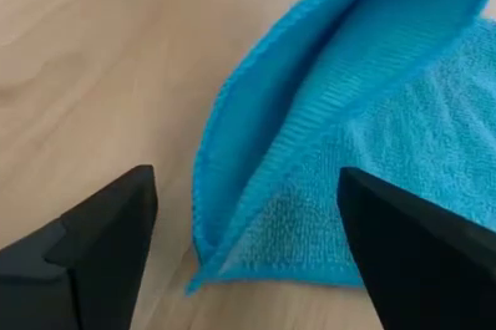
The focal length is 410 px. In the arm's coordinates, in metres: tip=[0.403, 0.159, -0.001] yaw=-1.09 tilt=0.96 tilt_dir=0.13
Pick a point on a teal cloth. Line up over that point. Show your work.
Teal cloth: at (484, 128)
Where the gripper would land: (240, 193)
Gap right in the image ≈ 0.130 m
Gap up in the image ≈ 0.051 m
Image right, in the arm's axes = (cos(yaw), sin(yaw)) = (cos(-1.09), sin(-1.09)) = (0.462, -0.887)
Image up, in the arm's axes = (-sin(yaw), cos(yaw)) = (0.887, 0.462)
Move = gap right * image right + gap up * image up = 0.130 * (0.462, -0.887) + 0.051 * (0.887, 0.462) = (0.105, -0.092) m
Target = tip + move = (0.403, 0.159) + (0.105, -0.092) = (0.508, 0.067) m
Distance to move = sqrt(0.105^2 + (-0.092)^2) = 0.140 m
Lined up before moving (within 0.02 m)? 0.140 >= 0.02, so no
